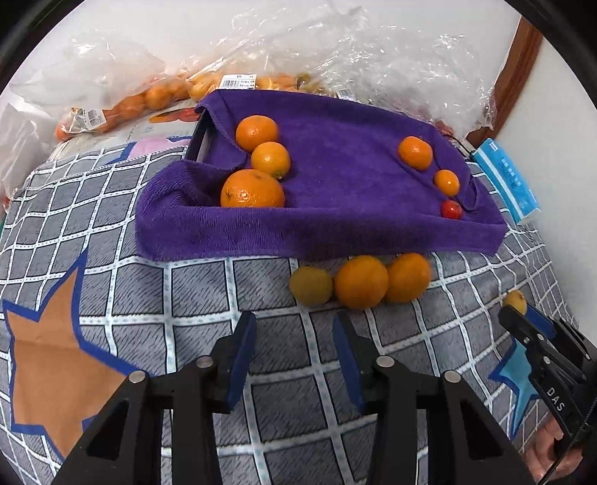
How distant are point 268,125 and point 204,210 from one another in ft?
0.39

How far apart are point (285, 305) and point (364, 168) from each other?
0.17 metres

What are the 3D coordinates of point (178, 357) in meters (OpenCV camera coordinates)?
(-0.065, 0.061, 0.102)

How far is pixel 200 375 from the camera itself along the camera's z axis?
6.5 centimetres

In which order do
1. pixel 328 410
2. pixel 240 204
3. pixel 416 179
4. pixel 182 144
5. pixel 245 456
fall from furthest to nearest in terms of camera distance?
pixel 416 179 > pixel 182 144 > pixel 240 204 > pixel 328 410 > pixel 245 456

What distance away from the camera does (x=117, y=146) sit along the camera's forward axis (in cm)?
19.3

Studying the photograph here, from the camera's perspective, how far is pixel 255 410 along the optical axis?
95mm

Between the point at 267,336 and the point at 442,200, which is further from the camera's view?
the point at 442,200

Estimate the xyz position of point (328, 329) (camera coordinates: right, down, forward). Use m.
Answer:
(0.018, 0.051, 0.131)

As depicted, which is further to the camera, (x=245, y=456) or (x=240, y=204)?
(x=240, y=204)

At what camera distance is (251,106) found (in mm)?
237

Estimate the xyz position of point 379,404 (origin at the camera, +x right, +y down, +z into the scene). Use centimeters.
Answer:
(2.7, 5.3, 6.0)

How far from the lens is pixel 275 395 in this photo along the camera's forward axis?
0.336 ft

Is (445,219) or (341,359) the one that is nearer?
(341,359)

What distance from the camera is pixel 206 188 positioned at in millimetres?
143

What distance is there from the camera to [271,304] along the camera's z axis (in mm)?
134

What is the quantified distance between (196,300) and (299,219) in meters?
0.08

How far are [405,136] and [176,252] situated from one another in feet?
1.05

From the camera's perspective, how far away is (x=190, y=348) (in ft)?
0.35

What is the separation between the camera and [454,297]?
0.16 meters

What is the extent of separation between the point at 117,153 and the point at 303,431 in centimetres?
30.0

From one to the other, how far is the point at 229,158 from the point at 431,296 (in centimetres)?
20.4

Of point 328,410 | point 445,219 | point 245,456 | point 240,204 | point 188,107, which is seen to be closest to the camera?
point 245,456
